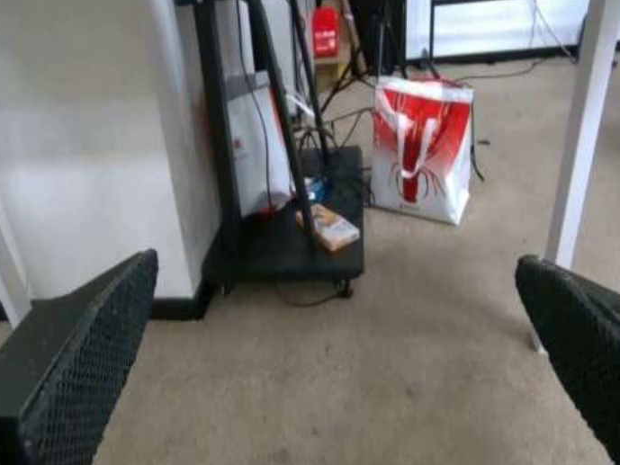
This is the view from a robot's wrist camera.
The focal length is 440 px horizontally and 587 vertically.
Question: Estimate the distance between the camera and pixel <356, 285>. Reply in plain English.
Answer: The image puts pixel <356, 285> at a depth of 112.5 cm.

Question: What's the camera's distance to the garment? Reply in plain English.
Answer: This photo doesn't show any garment.

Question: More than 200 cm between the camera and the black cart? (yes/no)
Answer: No.

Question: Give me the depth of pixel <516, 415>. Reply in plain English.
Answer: The distance from the camera to pixel <516, 415> is 78.7 cm.

